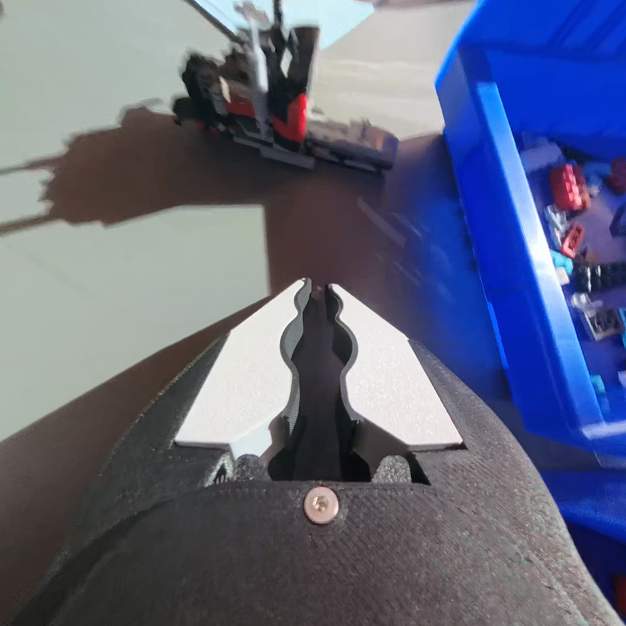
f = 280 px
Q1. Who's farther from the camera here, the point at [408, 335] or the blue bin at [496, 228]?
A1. The point at [408, 335].

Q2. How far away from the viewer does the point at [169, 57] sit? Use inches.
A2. ~7.1 inches.

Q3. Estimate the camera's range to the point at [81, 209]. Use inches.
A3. ~6.1 inches.

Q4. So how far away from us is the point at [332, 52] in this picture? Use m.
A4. ~0.199 metres.

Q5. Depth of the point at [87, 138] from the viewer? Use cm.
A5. ~16.3 centimetres.

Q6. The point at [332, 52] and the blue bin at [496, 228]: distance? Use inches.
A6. ~6.9 inches.

